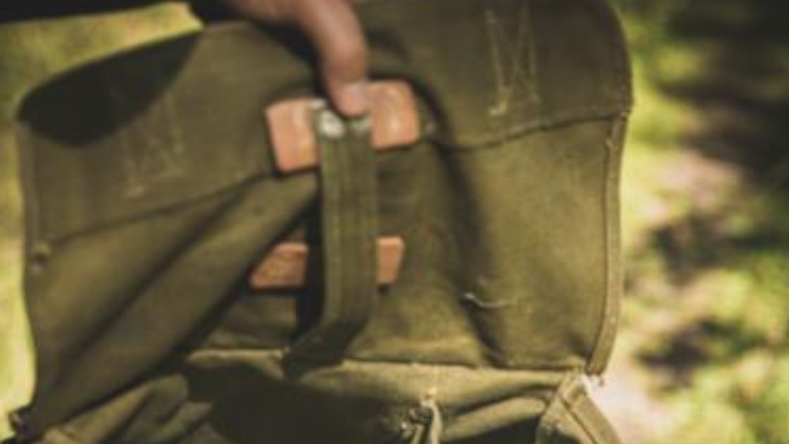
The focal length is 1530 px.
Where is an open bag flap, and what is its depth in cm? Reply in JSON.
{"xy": [223, 199], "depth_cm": 74.9}
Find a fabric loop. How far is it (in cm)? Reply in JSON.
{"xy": [343, 235], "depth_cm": 76.6}
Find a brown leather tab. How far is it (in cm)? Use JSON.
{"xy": [297, 259], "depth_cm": 79.4}
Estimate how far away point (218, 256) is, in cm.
76.6
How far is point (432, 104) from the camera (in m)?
0.771
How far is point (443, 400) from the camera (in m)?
0.884
